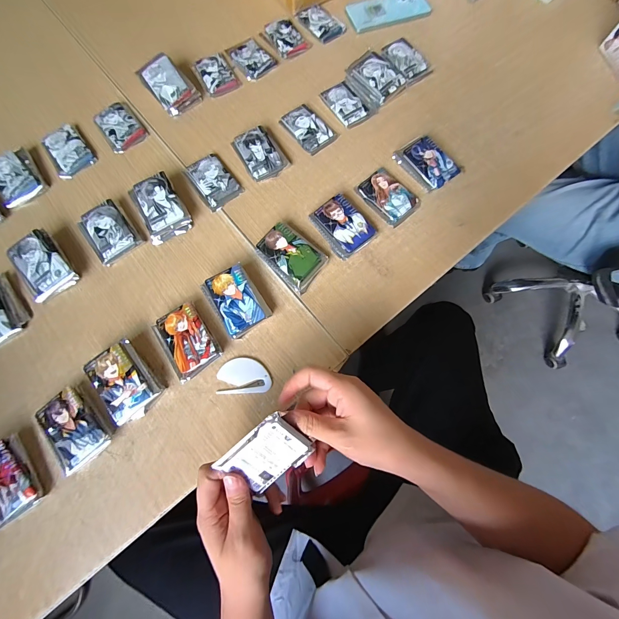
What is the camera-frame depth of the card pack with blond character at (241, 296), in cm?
42.2
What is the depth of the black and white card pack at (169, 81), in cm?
52.6
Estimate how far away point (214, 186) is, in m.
0.486
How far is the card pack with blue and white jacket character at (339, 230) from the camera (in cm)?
46.1
